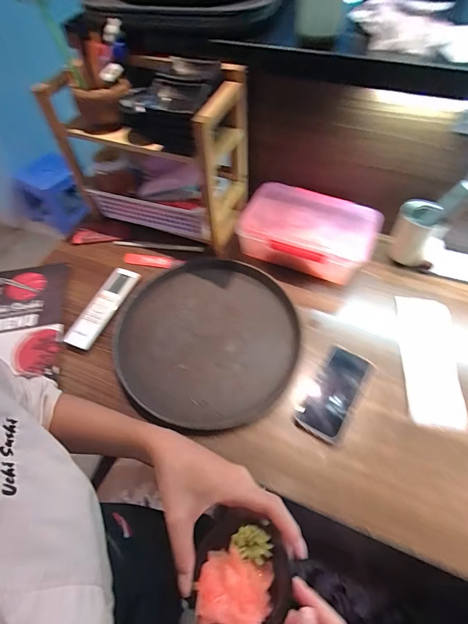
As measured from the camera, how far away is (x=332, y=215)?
0.723m

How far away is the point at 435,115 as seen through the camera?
0.562 metres

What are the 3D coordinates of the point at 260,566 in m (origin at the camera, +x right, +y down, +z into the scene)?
(0.023, 0.218, 0.292)

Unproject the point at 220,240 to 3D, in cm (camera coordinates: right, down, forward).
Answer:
(-3.0, -15.7, 75.1)

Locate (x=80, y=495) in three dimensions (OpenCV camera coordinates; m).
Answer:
(-0.123, 0.146, 0.273)

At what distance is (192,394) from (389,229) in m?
0.549

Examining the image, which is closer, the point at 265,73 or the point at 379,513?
the point at 379,513

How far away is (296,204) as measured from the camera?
72.9 cm

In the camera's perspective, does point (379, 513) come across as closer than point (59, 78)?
Yes

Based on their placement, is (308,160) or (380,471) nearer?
(380,471)

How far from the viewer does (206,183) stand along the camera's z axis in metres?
0.670

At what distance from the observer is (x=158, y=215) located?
2.469 feet

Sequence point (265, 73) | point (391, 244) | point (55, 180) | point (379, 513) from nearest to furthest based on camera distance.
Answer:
point (379, 513) → point (265, 73) → point (391, 244) → point (55, 180)

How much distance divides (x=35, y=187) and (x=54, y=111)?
1.137 m

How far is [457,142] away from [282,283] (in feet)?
1.275

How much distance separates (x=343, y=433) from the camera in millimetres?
542

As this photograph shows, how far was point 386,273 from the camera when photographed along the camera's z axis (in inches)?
28.59

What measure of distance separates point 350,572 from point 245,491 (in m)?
1.120

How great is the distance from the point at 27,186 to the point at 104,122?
1.195m

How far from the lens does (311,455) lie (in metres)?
0.533

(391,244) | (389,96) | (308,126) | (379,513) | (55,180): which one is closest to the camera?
(379,513)

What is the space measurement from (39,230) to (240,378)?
156.5 cm

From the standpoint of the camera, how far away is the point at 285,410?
0.569 metres
